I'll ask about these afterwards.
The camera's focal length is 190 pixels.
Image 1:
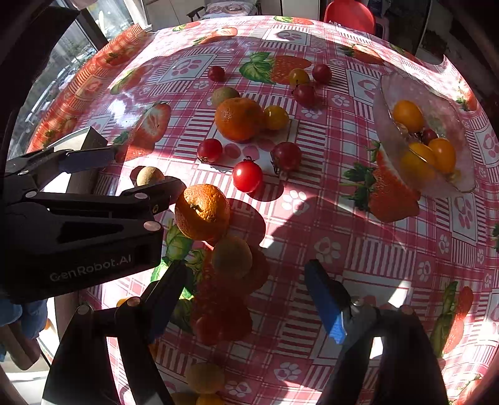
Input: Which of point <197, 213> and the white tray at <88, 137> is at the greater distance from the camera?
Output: the white tray at <88, 137>
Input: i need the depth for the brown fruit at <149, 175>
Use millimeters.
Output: about 134 millimeters
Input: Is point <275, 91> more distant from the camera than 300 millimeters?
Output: no
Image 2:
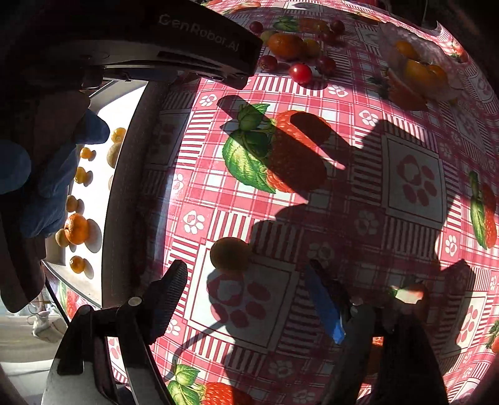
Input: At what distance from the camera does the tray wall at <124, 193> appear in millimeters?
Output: about 153 millimeters
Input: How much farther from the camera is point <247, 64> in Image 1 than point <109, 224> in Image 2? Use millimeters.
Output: 57 millimeters
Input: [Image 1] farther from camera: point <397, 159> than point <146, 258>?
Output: yes
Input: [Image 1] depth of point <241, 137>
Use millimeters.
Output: about 141 millimeters
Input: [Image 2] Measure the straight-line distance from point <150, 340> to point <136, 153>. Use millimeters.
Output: about 172 millimeters
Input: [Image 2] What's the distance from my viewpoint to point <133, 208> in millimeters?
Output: about 165 millimeters
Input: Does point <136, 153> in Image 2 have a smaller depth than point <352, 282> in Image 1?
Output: no
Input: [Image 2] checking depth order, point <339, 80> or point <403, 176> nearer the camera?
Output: point <403, 176>
